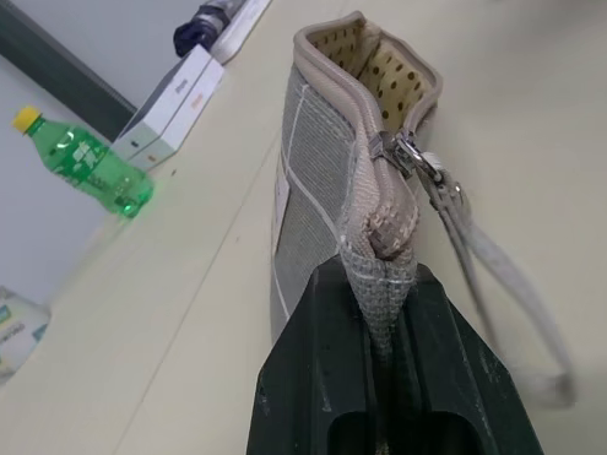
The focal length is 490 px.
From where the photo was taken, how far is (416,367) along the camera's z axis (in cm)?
6.3

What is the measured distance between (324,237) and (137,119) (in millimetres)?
510

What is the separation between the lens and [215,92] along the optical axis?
24.42 inches

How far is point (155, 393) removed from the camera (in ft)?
0.905

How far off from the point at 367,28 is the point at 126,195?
1.302 feet

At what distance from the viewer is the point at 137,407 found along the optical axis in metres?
0.278

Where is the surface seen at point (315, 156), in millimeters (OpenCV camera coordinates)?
(3, -20, 138)

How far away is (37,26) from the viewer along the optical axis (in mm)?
846

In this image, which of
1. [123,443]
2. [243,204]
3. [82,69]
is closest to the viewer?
[123,443]

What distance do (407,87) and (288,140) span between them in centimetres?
6.2

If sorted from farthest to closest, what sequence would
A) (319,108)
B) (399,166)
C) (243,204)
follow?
(243,204) → (319,108) → (399,166)

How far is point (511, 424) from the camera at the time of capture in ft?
0.193

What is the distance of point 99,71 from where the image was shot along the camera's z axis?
919 mm

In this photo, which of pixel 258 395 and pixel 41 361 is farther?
pixel 41 361

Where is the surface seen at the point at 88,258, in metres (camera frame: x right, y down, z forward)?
(-0.247, 0.036, 0.562)

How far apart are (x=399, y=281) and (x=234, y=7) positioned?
0.716m

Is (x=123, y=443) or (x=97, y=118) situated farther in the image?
(x=97, y=118)

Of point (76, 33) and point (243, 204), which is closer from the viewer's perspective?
point (243, 204)

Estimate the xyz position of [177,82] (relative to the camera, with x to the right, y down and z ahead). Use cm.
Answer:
(-15.5, -17.8, 59.9)

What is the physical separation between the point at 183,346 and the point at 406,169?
234 millimetres

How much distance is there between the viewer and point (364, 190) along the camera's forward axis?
0.077 meters

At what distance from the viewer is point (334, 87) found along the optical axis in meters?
0.121

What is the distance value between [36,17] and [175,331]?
81.1cm
